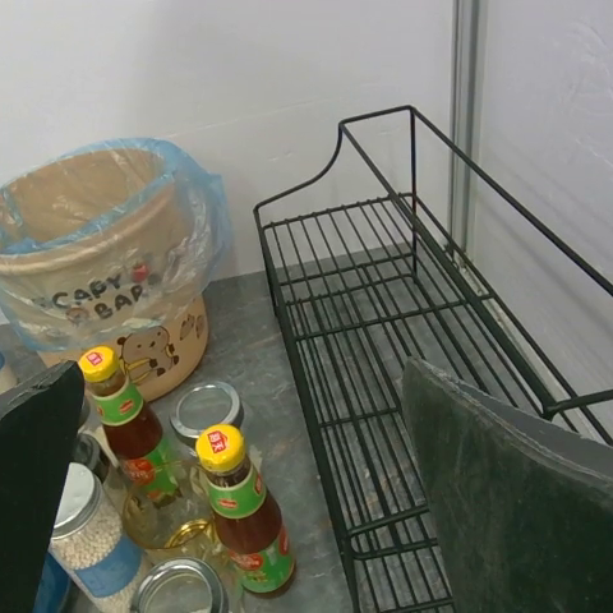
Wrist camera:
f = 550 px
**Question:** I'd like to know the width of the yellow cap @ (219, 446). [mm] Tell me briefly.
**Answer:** About 33mm across.

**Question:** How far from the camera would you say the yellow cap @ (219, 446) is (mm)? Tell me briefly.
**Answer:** Maybe 369mm.

